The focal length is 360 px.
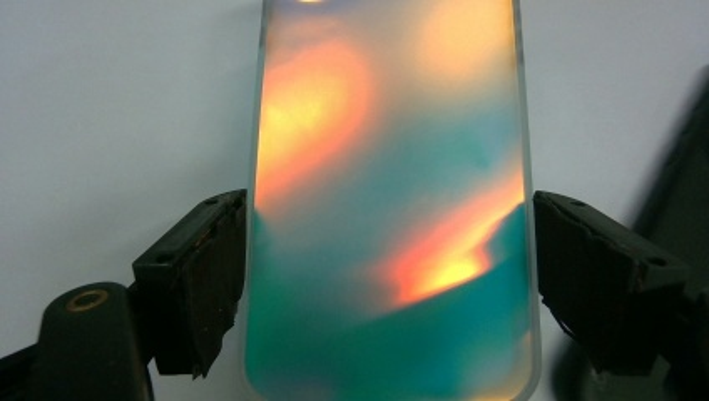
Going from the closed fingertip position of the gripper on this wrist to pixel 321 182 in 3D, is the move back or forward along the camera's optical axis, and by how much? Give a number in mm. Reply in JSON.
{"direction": "back", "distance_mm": 31}

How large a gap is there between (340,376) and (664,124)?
16.1cm

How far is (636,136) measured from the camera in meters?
0.144

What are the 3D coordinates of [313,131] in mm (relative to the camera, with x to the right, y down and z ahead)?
(-10, -16, 84)

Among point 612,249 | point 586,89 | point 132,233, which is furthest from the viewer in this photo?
point 586,89

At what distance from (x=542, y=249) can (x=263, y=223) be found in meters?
0.064

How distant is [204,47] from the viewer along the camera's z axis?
0.507 ft

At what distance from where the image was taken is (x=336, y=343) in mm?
79

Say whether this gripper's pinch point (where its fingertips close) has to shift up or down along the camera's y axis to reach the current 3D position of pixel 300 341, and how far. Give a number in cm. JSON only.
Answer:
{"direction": "down", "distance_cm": 2.3}

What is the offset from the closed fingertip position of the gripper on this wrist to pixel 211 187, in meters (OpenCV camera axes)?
(-0.063, -0.012, 0.023)

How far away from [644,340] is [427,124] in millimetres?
59

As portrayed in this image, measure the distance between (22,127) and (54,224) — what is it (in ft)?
0.147

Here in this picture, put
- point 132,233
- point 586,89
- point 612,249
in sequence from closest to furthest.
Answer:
point 612,249 < point 132,233 < point 586,89

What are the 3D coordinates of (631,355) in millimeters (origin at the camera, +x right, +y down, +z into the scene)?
(51, 29, 67)

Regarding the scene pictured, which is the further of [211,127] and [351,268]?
[211,127]

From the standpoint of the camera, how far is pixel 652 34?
15.9 cm

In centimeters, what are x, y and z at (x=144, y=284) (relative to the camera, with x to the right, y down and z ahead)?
(-3.7, 1.5, 6.3)

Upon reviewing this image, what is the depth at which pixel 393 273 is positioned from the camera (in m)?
0.080

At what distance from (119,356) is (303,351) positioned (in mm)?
38

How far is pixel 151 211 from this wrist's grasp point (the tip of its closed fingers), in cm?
8.7

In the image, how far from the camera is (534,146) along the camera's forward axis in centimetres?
14.2

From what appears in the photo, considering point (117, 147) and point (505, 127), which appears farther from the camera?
point (117, 147)

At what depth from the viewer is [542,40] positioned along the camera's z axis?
0.157 metres

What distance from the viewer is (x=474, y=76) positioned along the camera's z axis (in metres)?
0.087

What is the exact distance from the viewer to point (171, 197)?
135 mm

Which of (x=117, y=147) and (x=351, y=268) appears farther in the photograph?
(x=117, y=147)

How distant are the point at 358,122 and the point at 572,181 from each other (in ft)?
0.326
